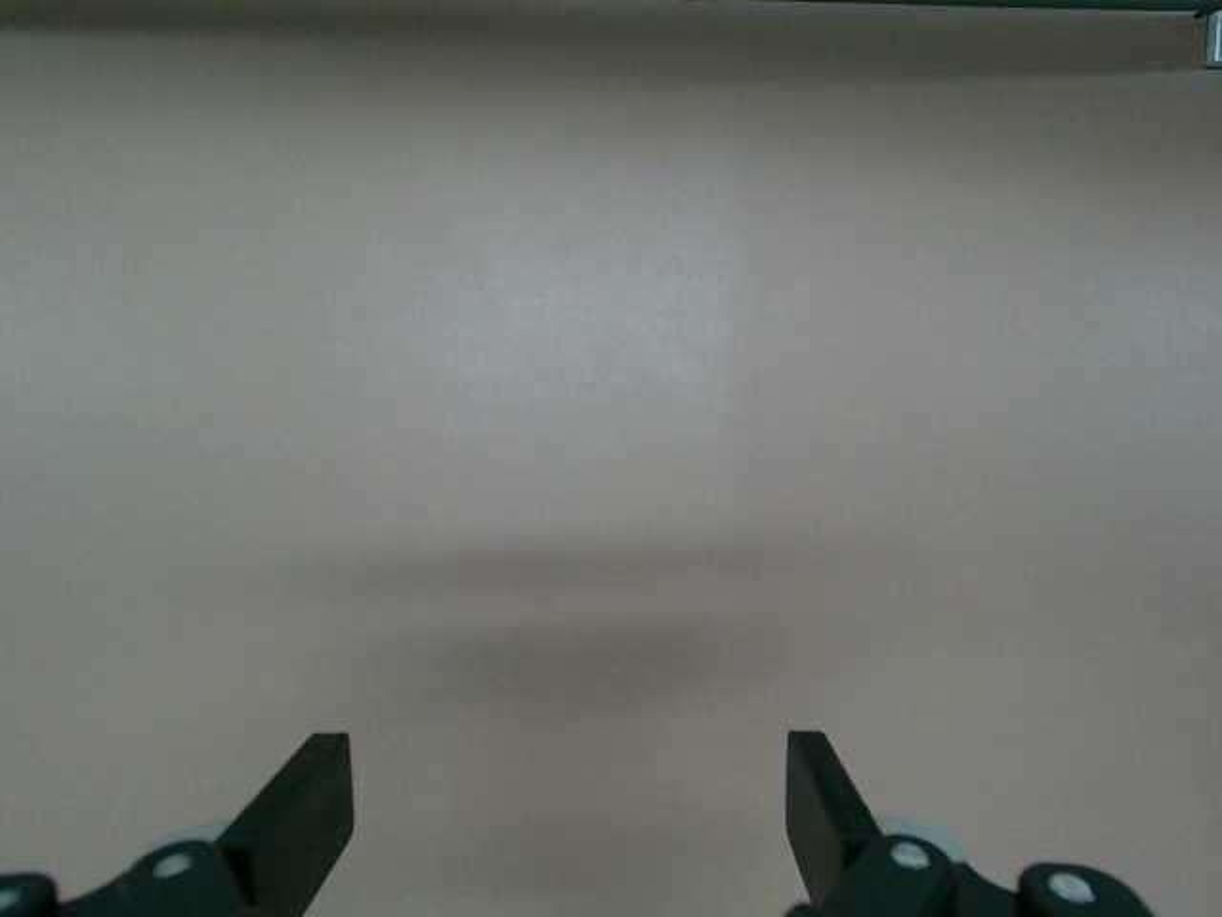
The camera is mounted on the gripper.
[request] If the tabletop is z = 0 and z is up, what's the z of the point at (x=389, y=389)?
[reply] Its height is 0.000 m.
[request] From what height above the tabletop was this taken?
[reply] It's 0.582 m up.
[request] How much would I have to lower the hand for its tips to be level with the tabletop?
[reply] The drop is 0.422 m.
